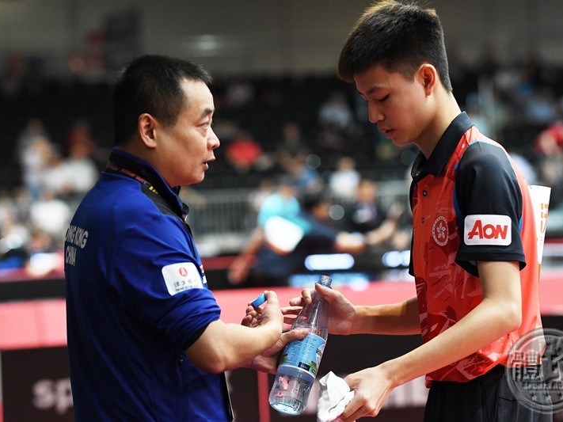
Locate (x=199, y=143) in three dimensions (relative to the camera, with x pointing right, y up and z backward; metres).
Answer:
(-0.25, 0.20, -2.51)

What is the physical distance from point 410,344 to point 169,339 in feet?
9.20

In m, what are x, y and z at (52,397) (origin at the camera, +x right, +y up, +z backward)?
(-1.30, -1.05, -4.72)

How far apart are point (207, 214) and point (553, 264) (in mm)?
5551

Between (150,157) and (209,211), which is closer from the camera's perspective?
(150,157)

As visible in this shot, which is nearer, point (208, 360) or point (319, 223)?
point (208, 360)

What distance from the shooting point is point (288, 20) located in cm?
2114

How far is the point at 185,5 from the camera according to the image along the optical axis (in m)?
20.8

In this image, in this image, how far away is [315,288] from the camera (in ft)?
8.93

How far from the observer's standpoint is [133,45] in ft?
58.4

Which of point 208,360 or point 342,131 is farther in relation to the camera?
point 342,131

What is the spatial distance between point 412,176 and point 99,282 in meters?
1.00

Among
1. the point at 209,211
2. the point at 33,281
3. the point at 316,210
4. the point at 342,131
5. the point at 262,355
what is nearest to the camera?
the point at 262,355

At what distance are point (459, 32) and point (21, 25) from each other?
1080 cm

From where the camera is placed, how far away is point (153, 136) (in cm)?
248

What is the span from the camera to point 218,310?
2.29m

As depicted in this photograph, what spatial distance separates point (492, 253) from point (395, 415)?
108 inches

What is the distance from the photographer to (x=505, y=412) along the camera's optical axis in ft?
7.82

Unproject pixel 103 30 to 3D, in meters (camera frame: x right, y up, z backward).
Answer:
(-4.12, 4.17, -19.28)

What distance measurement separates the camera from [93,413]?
2.37m

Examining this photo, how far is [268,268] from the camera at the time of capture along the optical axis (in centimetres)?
1013

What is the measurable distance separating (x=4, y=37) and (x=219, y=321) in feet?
62.3

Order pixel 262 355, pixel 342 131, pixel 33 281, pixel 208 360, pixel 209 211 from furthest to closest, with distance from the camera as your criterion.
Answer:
pixel 342 131
pixel 209 211
pixel 33 281
pixel 262 355
pixel 208 360
